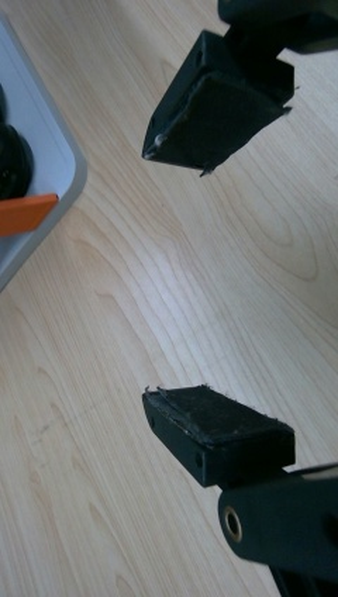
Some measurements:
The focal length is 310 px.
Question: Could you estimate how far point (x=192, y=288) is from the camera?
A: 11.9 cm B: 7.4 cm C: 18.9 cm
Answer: C

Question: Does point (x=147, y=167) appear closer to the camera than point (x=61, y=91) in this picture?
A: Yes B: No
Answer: A

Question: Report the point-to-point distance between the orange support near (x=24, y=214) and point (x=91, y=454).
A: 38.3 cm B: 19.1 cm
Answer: B

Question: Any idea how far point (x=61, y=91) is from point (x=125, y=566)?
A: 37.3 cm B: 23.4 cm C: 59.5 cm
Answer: A

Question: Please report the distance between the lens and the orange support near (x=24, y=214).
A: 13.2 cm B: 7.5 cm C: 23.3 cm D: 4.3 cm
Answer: C

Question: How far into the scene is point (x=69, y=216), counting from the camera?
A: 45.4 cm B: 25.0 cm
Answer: B

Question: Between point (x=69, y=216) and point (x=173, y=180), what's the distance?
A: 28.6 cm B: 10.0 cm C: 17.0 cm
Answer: B

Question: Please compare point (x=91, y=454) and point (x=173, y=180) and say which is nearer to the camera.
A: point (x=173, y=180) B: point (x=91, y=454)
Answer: A

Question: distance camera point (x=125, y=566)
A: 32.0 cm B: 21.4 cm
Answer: B

